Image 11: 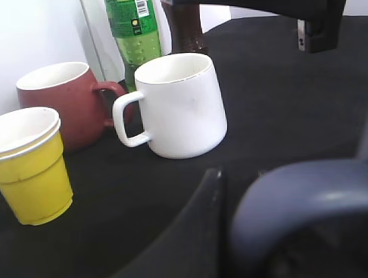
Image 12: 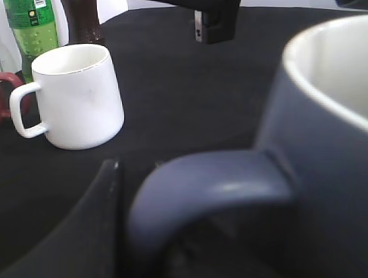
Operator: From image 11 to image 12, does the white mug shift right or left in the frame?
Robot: left
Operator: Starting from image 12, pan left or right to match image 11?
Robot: left
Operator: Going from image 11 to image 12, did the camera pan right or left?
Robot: right
